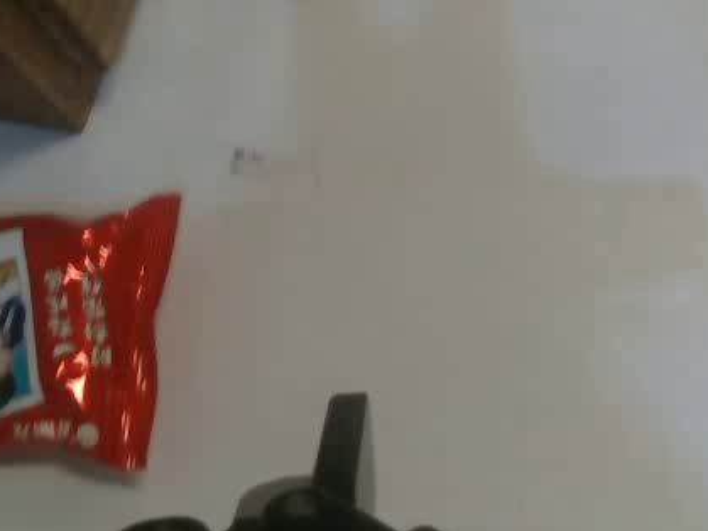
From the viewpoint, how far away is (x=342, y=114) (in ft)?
1.16

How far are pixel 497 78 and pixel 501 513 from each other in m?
0.15

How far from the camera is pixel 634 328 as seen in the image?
1.058 ft

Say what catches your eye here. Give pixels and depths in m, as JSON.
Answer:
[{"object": "packet", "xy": [9, 333], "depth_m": 0.321}]

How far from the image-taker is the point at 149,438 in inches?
12.88

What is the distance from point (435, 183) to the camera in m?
0.34

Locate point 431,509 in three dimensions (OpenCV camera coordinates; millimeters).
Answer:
(24, 75, 313)

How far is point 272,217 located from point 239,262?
0.02 meters

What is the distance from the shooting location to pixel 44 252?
329 mm

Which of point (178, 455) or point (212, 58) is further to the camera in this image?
point (212, 58)

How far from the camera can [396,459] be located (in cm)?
31.9

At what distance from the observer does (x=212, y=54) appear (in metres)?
0.36

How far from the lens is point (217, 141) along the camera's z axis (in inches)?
13.96

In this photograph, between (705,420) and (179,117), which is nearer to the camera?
(705,420)

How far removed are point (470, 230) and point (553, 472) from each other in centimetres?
8.2

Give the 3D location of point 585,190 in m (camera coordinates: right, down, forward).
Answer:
(0.077, -0.025, 0.337)

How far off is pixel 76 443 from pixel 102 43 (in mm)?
134
